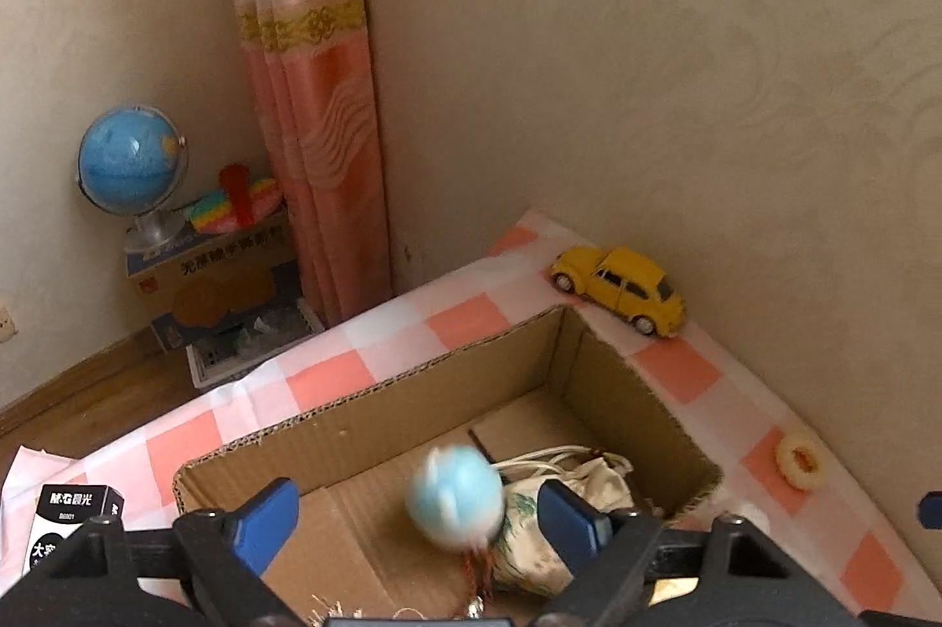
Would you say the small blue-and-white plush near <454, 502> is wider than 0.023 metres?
yep

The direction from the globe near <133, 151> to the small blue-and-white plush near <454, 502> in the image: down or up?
down

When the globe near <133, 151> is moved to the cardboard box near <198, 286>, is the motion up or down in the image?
down

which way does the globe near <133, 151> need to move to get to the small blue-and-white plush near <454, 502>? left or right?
right

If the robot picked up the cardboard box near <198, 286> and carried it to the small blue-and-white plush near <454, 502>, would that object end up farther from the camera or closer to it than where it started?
closer

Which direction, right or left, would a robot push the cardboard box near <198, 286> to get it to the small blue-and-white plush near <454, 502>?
right

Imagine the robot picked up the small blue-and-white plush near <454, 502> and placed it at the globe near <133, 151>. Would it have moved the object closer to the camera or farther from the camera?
farther

